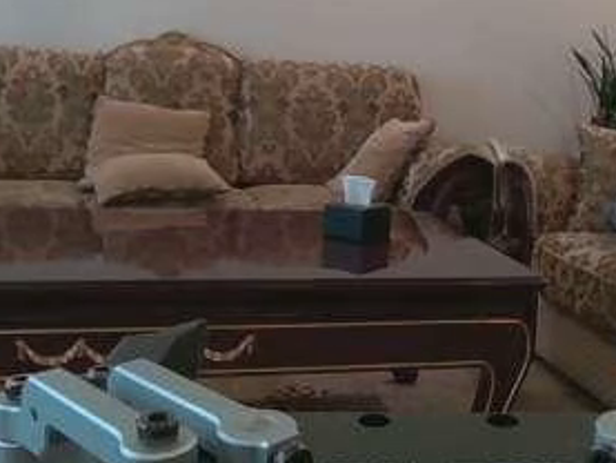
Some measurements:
(1) quick check: the spot at pixel 196,52 or the spot at pixel 399,399 closer to cam?
Solution: The spot at pixel 399,399.
(2) what is distance of the spot at pixel 85,176 to the camera
Roughly is fine.
Solution: Roughly 3.3 m.
(3) the depth at the spot at pixel 432,145? Roughly is fine.
Solution: Roughly 3.2 m.
(4) From where this photo was taken, how far away is the spot at pixel 267,18? Roughly is fine.
Solution: Roughly 3.8 m.
(5) Report the point-to-point distance between the spot at pixel 294,181 and the spot at pixel 267,18. Roughly is fine.
Solution: Roughly 0.8 m.
